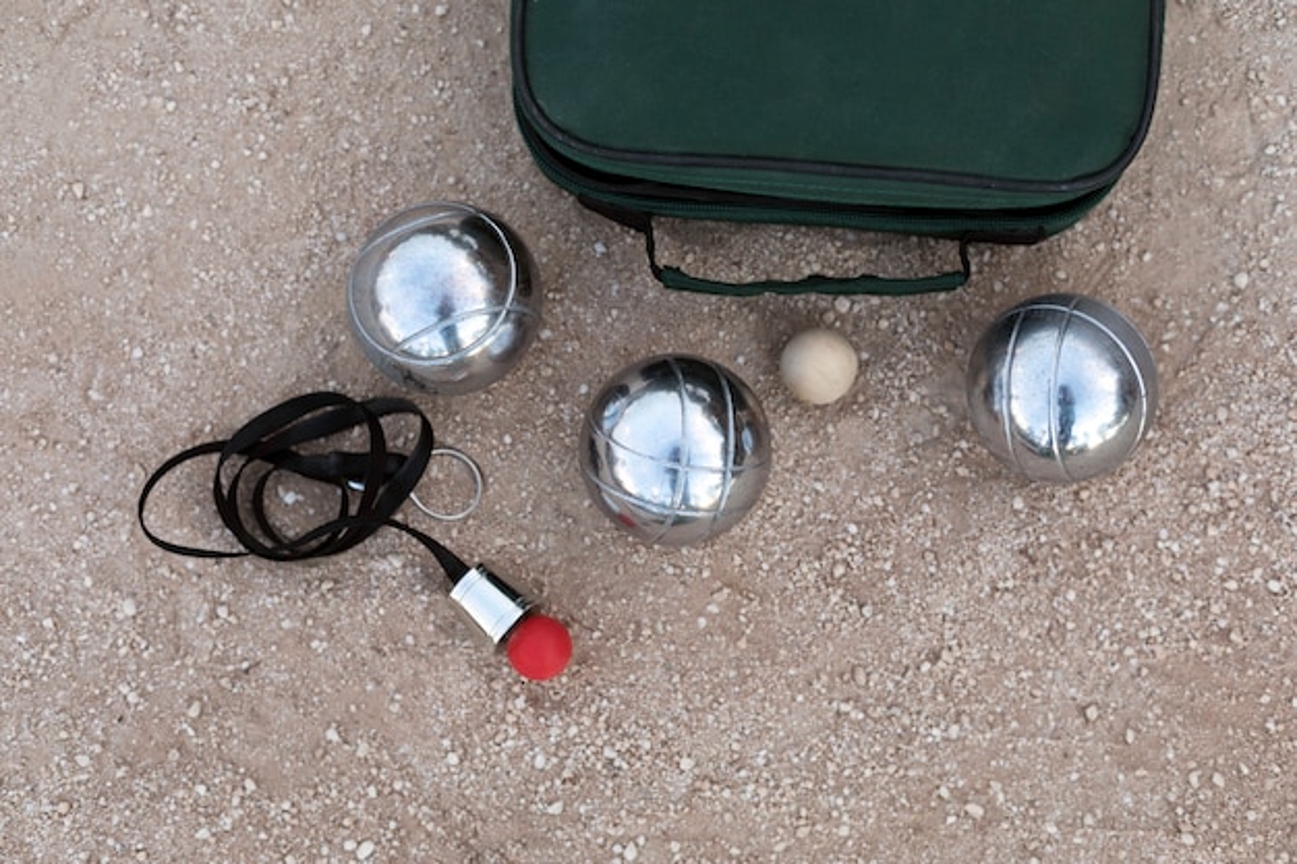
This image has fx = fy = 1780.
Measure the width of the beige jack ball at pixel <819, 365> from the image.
3.0 cm
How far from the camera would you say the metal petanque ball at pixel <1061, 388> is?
66.2 cm
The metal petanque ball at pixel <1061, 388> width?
7.2 cm
